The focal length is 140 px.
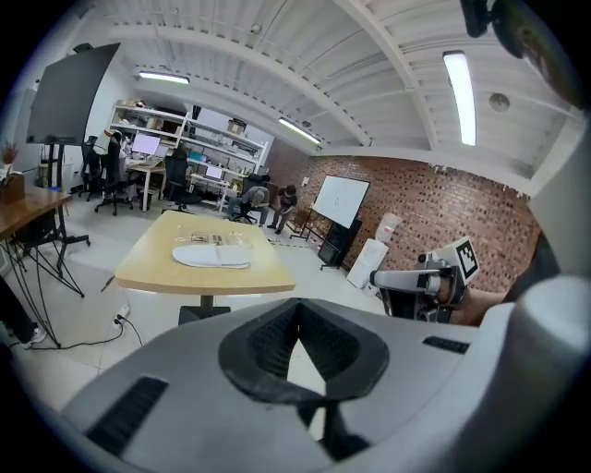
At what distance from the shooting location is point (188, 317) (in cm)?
74.7

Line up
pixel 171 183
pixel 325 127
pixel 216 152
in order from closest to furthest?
pixel 171 183, pixel 325 127, pixel 216 152

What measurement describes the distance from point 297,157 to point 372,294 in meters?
5.17

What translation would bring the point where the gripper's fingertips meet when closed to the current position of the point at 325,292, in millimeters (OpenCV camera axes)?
(393, 801, 1717)

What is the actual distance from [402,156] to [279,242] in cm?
292.8

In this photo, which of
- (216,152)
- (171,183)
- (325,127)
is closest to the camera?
(171,183)

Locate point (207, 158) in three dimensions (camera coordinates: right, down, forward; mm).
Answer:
(-2057, -1676, 2675)

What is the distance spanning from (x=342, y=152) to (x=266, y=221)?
9.012 feet

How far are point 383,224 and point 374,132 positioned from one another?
2047mm

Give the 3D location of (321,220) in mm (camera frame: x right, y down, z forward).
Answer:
(548, -237, 3005)

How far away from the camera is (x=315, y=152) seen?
4204 millimetres

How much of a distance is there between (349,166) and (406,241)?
2140mm

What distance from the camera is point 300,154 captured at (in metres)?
4.96

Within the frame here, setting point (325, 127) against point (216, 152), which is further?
point (216, 152)

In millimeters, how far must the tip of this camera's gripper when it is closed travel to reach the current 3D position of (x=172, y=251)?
530

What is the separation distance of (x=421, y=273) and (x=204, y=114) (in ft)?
23.07

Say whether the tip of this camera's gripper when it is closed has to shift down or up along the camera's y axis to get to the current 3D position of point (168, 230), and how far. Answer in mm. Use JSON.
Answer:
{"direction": "up", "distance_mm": 56}

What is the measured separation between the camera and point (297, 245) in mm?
3021

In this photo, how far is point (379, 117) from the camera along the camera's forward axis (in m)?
1.88

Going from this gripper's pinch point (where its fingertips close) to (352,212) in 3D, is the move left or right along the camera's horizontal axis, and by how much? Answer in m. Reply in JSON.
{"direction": "right", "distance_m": 0.963}

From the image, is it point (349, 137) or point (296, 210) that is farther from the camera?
point (296, 210)

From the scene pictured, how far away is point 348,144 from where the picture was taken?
3168 millimetres

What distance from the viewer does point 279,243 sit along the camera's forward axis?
2787 mm

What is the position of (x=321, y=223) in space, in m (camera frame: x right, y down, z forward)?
(0.545, -0.175, 2.990)

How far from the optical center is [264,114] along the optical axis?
2867 millimetres

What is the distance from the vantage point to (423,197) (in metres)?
1.74

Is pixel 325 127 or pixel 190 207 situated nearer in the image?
pixel 190 207
